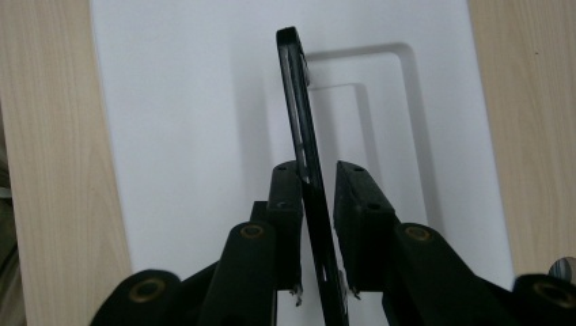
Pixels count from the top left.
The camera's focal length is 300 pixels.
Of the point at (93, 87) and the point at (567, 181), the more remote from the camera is the point at (567, 181).
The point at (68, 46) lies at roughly 10.2 inches from the camera.
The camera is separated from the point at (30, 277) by 9.9 inches.
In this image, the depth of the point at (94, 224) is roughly 10.1 inches.
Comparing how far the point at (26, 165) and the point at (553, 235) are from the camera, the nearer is the point at (26, 165).
